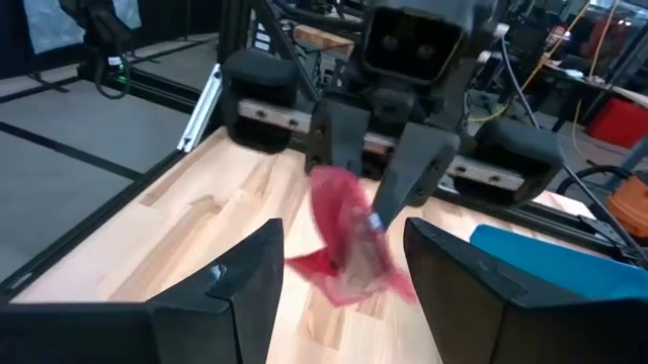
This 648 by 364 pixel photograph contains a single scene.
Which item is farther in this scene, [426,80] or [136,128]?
[136,128]

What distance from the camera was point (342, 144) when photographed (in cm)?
16.5

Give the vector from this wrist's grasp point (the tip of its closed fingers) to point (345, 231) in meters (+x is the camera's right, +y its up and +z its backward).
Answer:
(-0.002, 0.001, -0.009)

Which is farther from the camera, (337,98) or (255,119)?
(255,119)

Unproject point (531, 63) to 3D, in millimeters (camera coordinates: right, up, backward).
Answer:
(2206, 1255, -3461)

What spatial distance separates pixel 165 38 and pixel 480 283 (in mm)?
3906

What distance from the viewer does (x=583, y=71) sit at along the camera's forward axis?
3.498 metres

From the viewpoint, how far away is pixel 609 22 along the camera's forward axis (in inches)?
128.70

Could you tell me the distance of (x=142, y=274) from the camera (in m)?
0.315

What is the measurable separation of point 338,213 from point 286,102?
0.099m

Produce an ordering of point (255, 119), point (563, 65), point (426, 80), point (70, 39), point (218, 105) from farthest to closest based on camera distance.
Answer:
1. point (563, 65)
2. point (70, 39)
3. point (218, 105)
4. point (255, 119)
5. point (426, 80)

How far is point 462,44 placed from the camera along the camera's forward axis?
0.154 metres

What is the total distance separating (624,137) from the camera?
3583 mm

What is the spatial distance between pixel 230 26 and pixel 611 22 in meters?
4.326

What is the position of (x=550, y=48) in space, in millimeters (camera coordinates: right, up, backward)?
(2347, 1379, -3367)

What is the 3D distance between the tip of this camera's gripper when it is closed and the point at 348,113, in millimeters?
77

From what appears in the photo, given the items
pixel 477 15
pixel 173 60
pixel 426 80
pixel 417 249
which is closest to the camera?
pixel 417 249

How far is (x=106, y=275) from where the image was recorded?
30.4cm

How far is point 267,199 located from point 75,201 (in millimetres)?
1424

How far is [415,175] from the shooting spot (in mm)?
161

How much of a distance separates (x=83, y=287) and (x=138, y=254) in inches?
2.10

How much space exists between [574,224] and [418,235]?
2.158ft

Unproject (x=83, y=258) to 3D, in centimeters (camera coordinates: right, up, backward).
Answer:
(-22.8, -7.3, -31.1)

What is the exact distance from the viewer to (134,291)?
29.9 centimetres

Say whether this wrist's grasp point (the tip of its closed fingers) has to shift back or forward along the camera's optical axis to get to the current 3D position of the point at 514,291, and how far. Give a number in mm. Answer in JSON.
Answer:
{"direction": "back", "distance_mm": 47}

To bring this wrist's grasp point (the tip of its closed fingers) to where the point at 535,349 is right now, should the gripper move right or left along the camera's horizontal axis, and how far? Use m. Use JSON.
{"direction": "right", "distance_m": 0.025}

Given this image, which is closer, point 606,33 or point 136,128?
point 136,128
